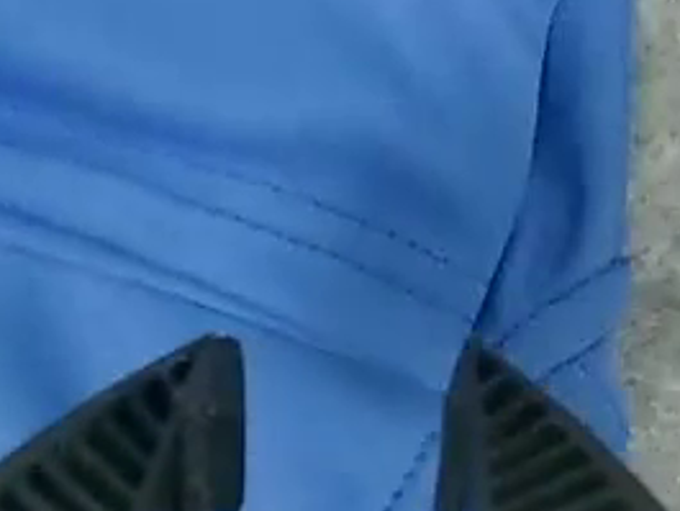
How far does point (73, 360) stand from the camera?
0.509ft

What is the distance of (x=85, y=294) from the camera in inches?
6.08

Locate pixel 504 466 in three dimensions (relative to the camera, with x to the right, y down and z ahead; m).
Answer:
(0.015, 0.019, 0.109)

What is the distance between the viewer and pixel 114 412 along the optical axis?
0.115 meters

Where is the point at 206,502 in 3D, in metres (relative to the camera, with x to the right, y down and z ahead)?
(-0.014, 0.025, 0.119)

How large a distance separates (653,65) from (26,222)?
0.296ft

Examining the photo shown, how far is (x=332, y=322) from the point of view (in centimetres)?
15.8

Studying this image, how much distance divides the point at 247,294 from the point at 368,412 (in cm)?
2.4

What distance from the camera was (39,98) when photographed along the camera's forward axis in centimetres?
14.8

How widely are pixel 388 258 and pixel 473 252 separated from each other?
1.2 cm

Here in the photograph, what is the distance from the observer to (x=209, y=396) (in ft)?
0.390

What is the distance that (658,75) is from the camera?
16.6cm

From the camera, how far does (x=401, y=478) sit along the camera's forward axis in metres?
0.162

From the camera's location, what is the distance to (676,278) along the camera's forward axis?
0.171 metres

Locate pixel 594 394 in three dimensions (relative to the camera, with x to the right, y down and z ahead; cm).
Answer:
(3.6, 2.0, 16.7)
